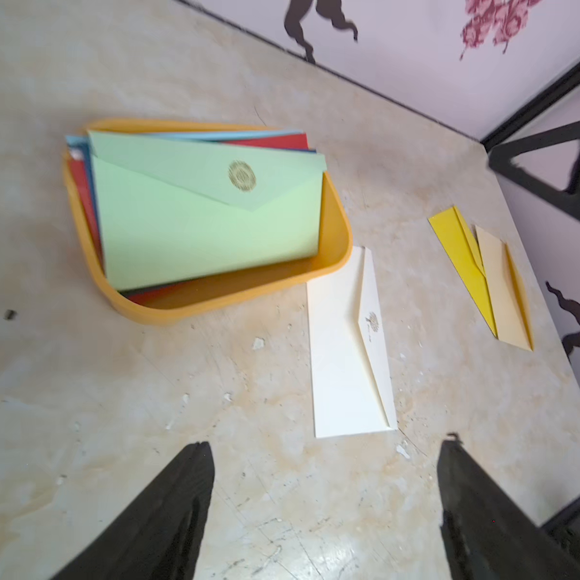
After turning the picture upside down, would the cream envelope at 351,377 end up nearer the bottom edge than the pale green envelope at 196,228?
no
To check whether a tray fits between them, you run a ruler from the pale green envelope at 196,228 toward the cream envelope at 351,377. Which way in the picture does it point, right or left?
right
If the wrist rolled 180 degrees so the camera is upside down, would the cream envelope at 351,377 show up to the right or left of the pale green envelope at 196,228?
left
